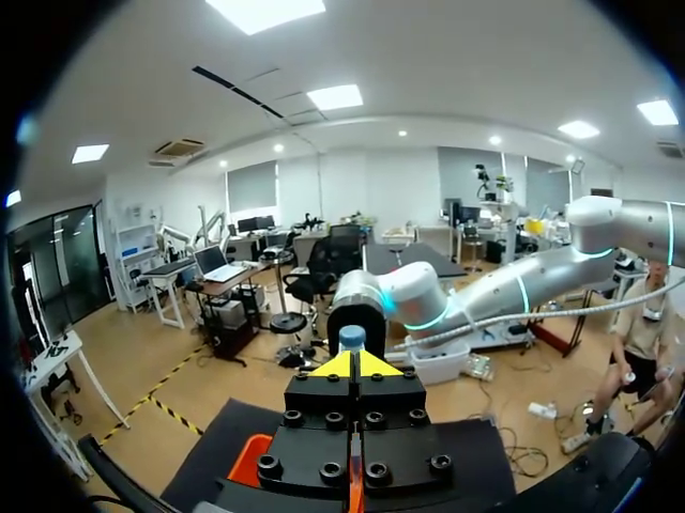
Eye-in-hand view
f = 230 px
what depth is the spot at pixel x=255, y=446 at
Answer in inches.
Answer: Looks like 11.7 inches.
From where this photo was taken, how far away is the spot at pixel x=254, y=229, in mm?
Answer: Roughly 5188 millimetres from the viewpoint.
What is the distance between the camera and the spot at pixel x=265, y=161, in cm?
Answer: About 482.8 centimetres.
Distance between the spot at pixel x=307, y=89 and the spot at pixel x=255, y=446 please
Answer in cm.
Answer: Looks like 284.2 centimetres.
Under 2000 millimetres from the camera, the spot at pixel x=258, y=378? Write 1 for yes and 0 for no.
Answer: 1
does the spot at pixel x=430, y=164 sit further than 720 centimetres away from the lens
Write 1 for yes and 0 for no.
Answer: 0
